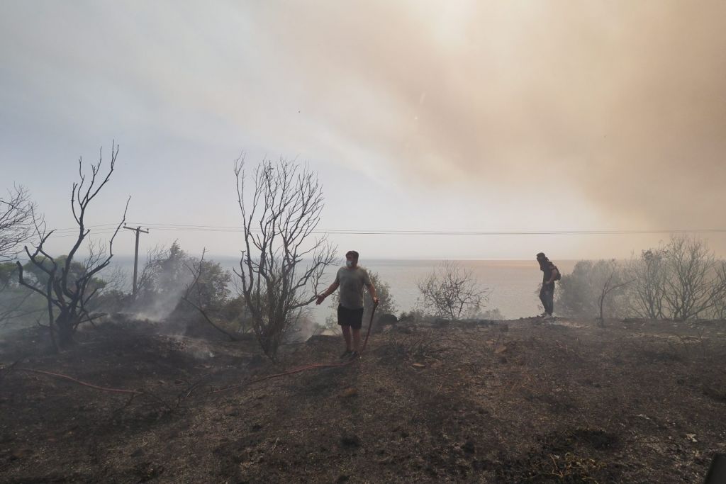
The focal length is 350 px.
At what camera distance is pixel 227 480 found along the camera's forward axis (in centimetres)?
292

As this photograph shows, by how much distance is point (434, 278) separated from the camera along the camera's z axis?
647 inches

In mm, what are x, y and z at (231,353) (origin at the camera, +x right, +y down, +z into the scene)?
(-2884, 2457, 7625)

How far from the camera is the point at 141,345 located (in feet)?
22.9

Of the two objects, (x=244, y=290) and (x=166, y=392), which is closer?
(x=166, y=392)

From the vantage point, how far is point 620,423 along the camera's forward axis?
3533mm

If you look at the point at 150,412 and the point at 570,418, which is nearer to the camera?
the point at 570,418

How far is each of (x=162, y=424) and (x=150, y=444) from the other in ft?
1.67

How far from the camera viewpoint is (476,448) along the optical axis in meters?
3.21

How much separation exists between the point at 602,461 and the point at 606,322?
681 cm

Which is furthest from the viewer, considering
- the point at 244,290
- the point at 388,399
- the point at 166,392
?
the point at 244,290

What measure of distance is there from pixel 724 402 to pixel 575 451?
2.29 meters

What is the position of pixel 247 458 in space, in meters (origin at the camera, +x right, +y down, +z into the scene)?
(-1.08, 2.02, 3.25)

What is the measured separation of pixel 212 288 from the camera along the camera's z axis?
18172mm

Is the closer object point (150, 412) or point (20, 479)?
point (20, 479)

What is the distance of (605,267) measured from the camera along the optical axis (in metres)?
30.2

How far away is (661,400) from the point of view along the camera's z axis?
398cm

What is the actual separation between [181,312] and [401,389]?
39.6 feet

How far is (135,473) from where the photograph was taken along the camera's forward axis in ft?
10.1

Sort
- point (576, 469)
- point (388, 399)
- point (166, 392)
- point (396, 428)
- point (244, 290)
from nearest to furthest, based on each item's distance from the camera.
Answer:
point (576, 469)
point (396, 428)
point (388, 399)
point (166, 392)
point (244, 290)

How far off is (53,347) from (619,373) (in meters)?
9.65

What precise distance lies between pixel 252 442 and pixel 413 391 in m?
1.98

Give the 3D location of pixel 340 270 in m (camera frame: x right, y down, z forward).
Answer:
(-0.36, 0.45, 5.55)
